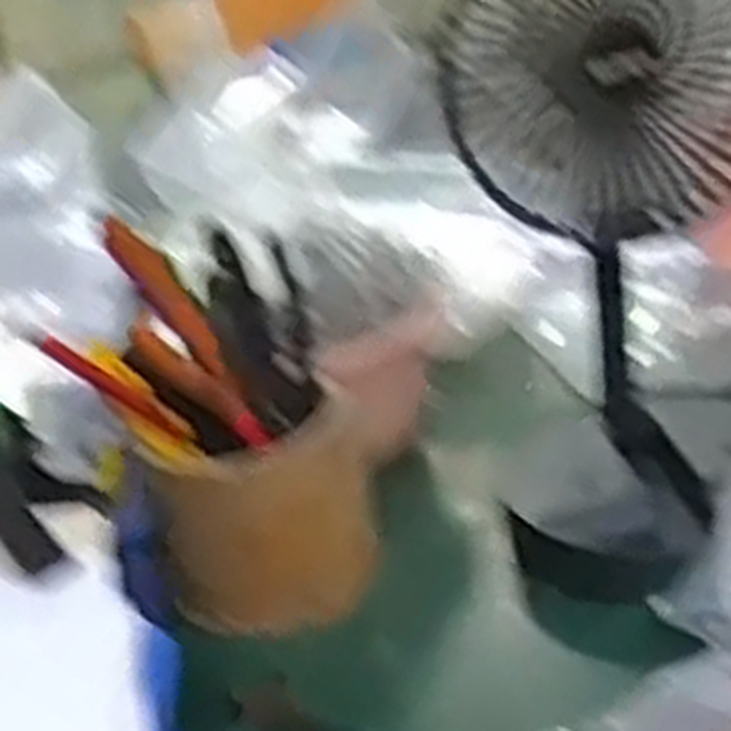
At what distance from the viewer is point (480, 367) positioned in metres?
0.876

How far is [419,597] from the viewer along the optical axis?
78.8 centimetres

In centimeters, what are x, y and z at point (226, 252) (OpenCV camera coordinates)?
(-6.5, -5.3, 69.8)

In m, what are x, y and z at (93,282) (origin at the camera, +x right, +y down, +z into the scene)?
(-0.133, -0.041, 0.738)

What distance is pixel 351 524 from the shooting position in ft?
2.274

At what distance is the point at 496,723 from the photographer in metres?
0.591

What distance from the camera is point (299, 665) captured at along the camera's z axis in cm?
64.5

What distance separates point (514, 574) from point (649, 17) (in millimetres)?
262

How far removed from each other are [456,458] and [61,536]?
33.5 centimetres

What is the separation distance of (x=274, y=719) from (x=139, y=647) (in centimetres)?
12.7

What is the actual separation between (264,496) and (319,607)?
60mm

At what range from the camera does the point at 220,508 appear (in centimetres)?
67.9

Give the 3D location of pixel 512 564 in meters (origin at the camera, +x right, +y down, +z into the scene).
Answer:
(0.070, 0.094, 0.678)

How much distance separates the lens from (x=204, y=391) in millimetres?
622

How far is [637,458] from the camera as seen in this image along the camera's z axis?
737mm

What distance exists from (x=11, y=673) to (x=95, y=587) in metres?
0.044

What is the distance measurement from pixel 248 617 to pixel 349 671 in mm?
71

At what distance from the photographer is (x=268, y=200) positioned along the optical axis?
2.641 feet
